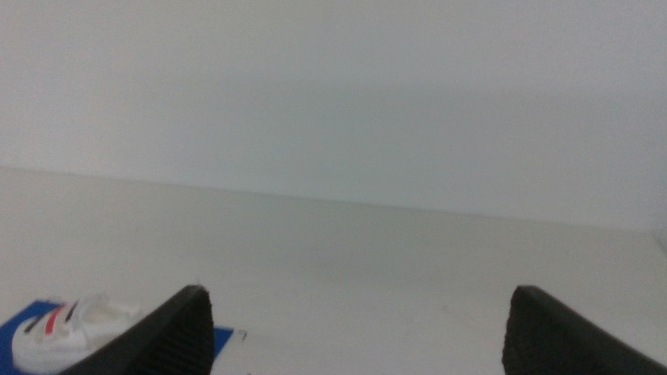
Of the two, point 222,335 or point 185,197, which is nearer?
point 222,335

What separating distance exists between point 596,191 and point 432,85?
237 mm

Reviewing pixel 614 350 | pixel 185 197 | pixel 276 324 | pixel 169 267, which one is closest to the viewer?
pixel 614 350

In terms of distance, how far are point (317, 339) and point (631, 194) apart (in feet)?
1.404

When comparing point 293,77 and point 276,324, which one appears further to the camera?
point 293,77

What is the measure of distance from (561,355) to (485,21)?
536 millimetres

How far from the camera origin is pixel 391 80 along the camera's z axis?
61.2cm

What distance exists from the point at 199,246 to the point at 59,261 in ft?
0.497

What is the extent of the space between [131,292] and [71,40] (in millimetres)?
400

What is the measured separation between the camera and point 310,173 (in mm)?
676

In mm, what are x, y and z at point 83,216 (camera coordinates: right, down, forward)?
(-335, 39, 658)

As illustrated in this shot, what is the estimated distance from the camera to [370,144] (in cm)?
64.6

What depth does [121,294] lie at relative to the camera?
0.480m

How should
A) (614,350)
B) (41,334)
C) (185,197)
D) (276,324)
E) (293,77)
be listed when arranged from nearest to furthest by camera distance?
(614,350)
(41,334)
(276,324)
(293,77)
(185,197)

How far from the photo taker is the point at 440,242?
57.0 centimetres

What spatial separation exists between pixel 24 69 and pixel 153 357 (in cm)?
77.8

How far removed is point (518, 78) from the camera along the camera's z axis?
57.8 cm

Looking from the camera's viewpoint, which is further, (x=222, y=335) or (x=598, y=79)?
(x=598, y=79)

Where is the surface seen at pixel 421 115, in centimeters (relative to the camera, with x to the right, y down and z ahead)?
(11.1, -9.0, 61.9)

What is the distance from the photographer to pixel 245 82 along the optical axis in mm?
649

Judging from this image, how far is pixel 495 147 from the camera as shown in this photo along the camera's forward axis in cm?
61.2

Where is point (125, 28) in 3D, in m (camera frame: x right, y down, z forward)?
(-0.277, -0.212, 0.657)

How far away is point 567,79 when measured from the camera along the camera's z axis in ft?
1.857
